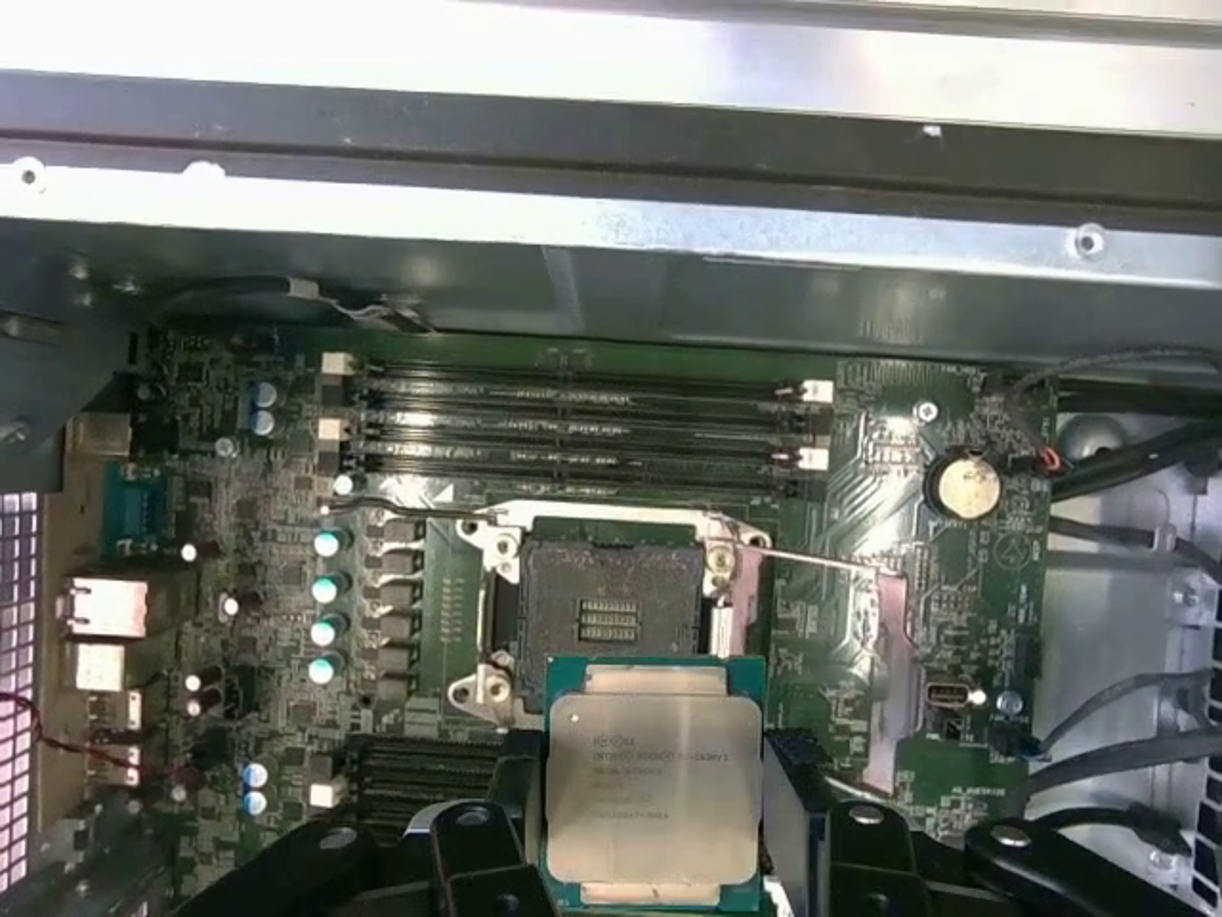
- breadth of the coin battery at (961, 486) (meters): 0.024
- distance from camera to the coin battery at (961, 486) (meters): 0.244
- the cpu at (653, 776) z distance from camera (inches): 6.0
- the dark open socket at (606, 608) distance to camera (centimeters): 24.8
